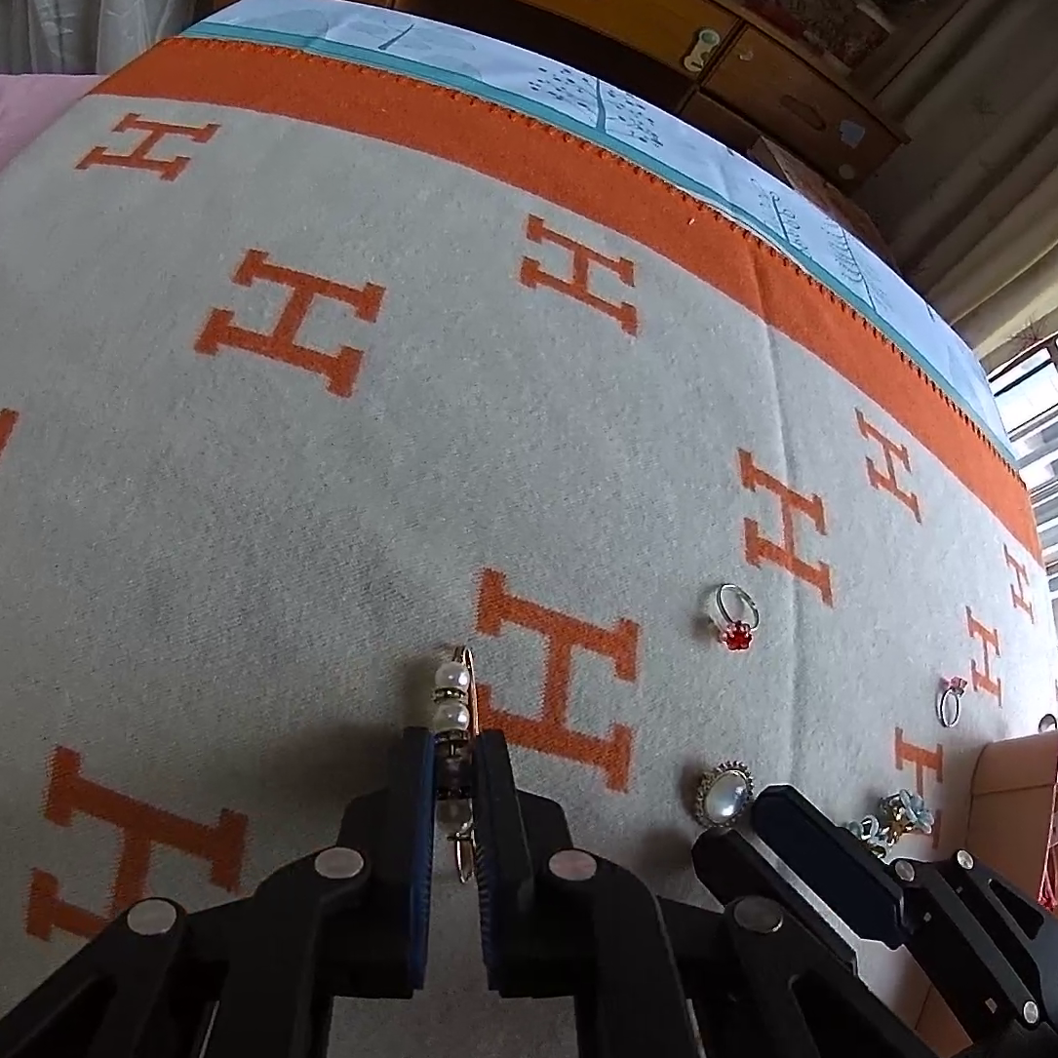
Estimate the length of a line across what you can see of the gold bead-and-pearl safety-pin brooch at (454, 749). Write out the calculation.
Actual size: about 4.6 cm
Edges: (454, 647), (454, 849)
Size in the image = 849 - 647 = 202 px
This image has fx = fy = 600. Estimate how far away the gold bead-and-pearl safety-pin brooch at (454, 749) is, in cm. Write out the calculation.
Depth = focal length * actual size / size in the image = 600 * 4.6 / 202 = 13.7 cm
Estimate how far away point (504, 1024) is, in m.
0.116
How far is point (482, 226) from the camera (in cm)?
18.5
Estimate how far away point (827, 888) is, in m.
0.125
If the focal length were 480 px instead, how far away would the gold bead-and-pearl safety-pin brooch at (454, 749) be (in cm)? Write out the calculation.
Depth = focal length * actual size / size in the image = 480 * 4.6 / 202 = 10.9 cm
